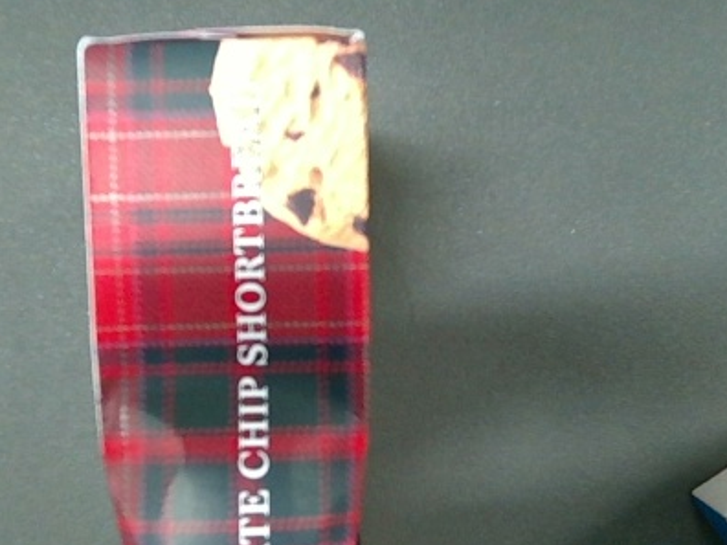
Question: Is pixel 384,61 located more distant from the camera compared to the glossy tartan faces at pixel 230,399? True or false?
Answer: true

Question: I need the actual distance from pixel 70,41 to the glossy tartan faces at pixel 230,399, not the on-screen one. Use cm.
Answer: roughly 12.5 cm

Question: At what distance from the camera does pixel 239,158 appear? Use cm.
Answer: roughly 9.5 cm

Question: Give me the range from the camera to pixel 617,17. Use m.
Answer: roughly 0.183 m

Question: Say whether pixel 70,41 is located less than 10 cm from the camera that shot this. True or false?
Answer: false

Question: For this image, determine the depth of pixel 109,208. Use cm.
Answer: roughly 9.3 cm

